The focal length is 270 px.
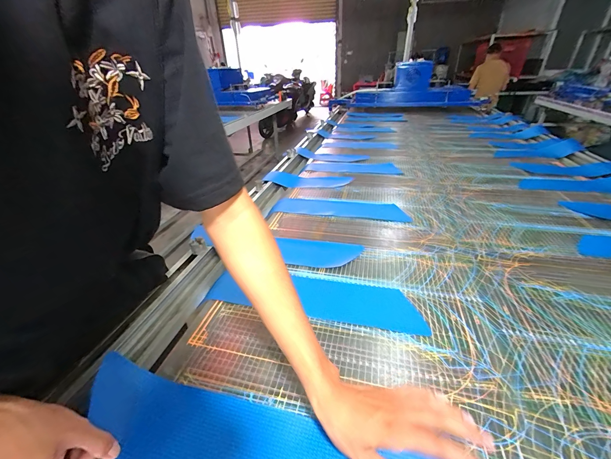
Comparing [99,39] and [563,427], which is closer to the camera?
[99,39]

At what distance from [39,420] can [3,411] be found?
34 millimetres

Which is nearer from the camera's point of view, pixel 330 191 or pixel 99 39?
pixel 99 39

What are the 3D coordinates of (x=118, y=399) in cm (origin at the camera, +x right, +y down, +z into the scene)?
(-26.5, 24.1, 37.7)

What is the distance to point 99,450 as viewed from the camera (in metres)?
0.322

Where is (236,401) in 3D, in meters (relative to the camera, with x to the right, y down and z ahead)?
(-0.102, 0.252, 0.388)

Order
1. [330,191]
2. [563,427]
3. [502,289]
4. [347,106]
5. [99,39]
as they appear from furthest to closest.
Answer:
[347,106] > [330,191] > [502,289] > [563,427] > [99,39]

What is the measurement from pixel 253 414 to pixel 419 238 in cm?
57.7

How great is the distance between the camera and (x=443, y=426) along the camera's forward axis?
293mm

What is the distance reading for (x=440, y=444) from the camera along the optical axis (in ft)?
0.915

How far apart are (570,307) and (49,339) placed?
0.884 meters

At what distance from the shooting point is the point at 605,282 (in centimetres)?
58.2

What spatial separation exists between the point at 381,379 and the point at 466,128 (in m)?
2.197

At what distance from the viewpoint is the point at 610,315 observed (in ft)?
1.679

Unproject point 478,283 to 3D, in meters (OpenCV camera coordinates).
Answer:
(0.378, 0.118, 0.579)

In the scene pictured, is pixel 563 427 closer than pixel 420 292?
Yes

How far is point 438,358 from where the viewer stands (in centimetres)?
43.6

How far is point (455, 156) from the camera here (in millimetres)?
1444

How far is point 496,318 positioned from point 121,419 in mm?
635

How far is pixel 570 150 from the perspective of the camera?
4.592 feet

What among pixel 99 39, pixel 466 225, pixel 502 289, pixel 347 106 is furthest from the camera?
pixel 347 106

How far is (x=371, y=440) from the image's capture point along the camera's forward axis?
29.3 centimetres

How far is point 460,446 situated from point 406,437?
0.053 metres
